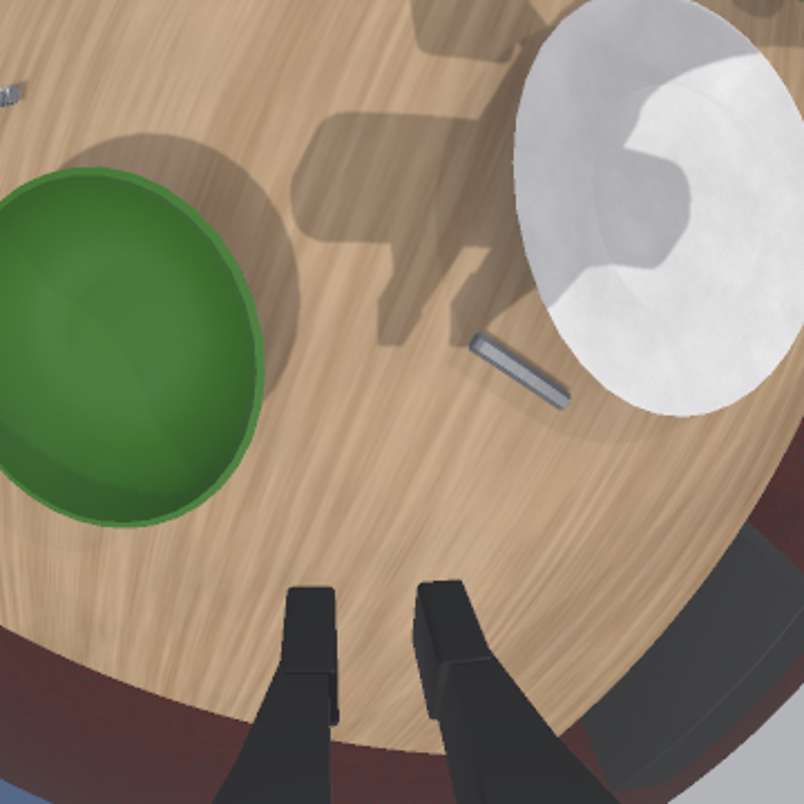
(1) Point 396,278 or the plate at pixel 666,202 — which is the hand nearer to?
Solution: Point 396,278
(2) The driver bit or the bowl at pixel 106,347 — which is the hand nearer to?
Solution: The driver bit
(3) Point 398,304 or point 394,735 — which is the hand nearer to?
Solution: Point 398,304
